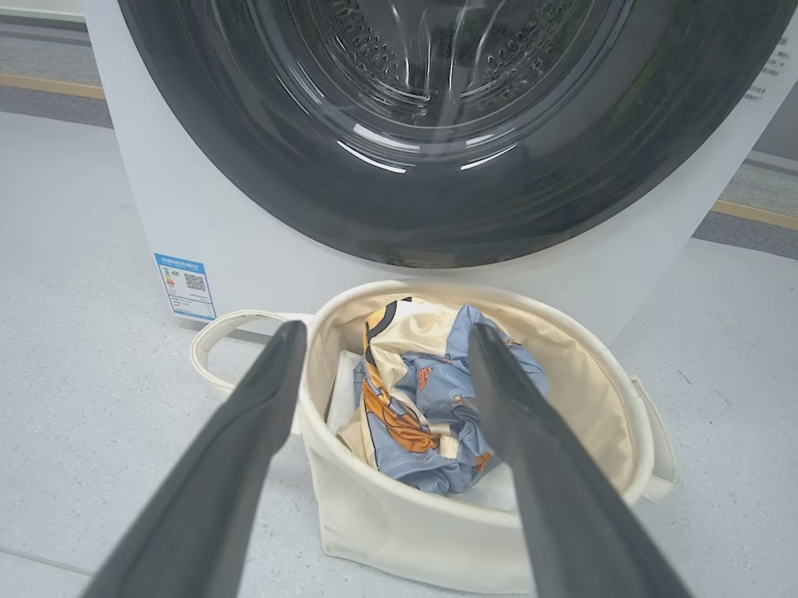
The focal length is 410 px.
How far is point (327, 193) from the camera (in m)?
0.401
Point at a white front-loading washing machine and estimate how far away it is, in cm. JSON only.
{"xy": [492, 142], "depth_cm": 38.7}
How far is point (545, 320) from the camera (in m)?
0.447
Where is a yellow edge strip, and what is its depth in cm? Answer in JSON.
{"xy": [729, 208], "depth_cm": 101.7}
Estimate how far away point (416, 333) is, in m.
0.387
